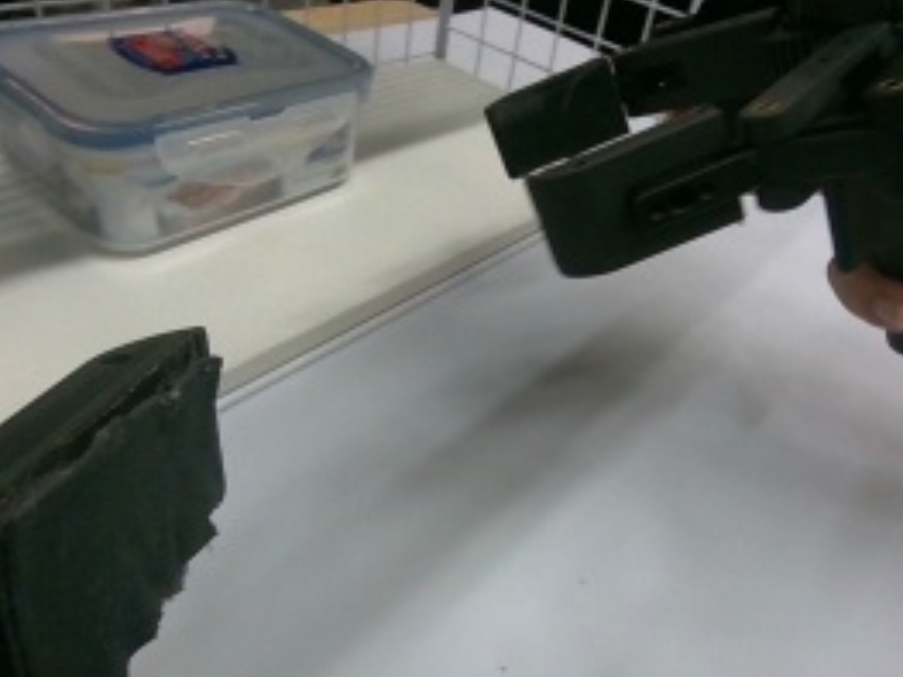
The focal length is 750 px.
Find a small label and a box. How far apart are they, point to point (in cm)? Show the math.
Small label: pixel (169, 53), depth ≈ 26.9 cm
Box: pixel (173, 111), depth ≈ 23.7 cm
Difference across the image ≈ 3.5 cm
Depth difference = 26.9 - 23.7 = 3.2 cm
Total distance = √(difference across the image² + depth difference²) = √(3.5² + 3.2²) = 4.7 cm
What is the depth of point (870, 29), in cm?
15.7
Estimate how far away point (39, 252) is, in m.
0.25
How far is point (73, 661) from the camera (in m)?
0.06
